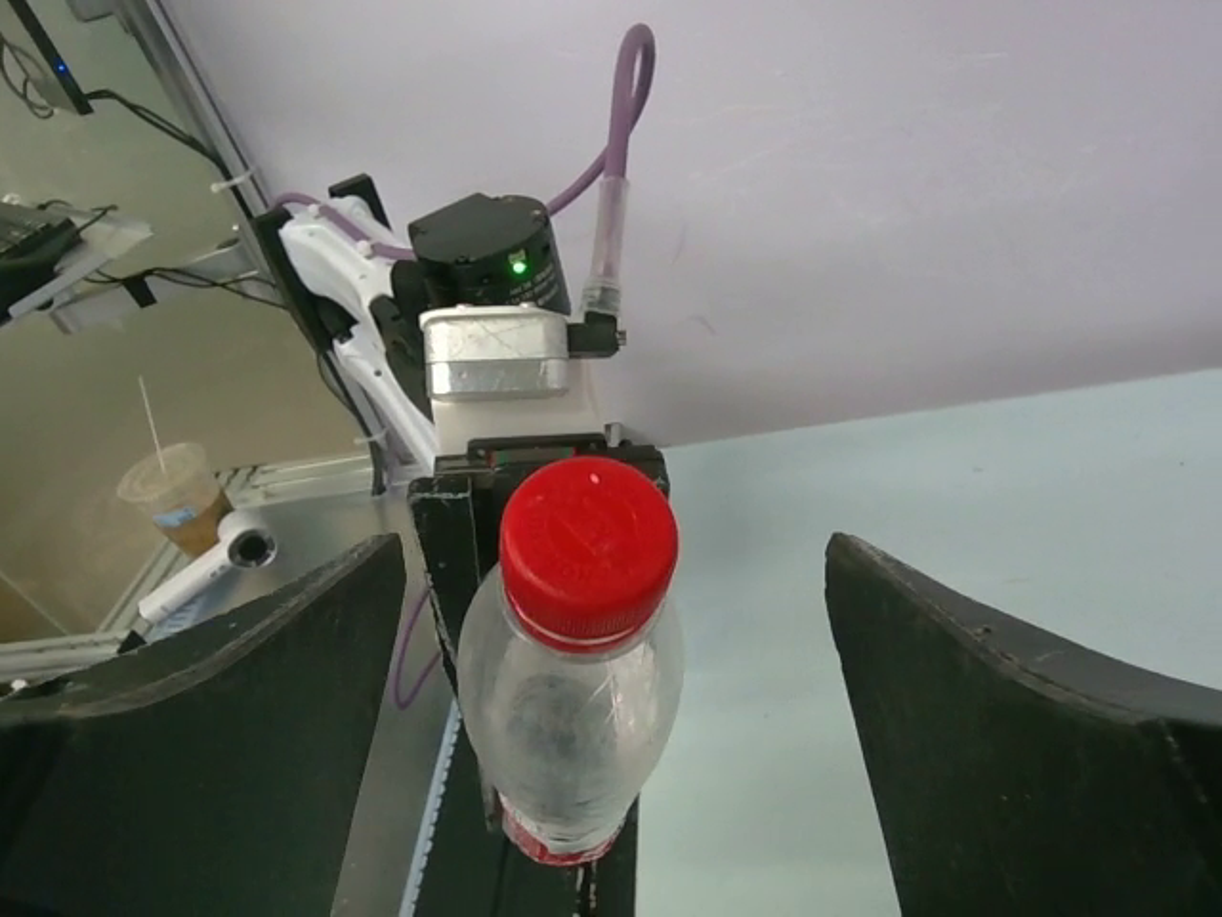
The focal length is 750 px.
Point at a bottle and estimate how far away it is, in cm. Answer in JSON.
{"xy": [569, 644], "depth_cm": 13.9}
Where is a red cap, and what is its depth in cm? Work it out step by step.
Location: (587, 526)
Edges: (589, 457), (589, 650)
Apparent size = 650 - 457 = 193 px
True size ~ 3.6 cm
Depth = focal length * true size / apparent size = 750 * 3.6 / 193 = 14.0 cm
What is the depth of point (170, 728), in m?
0.073
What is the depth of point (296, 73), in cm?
67.3
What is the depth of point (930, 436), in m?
0.776
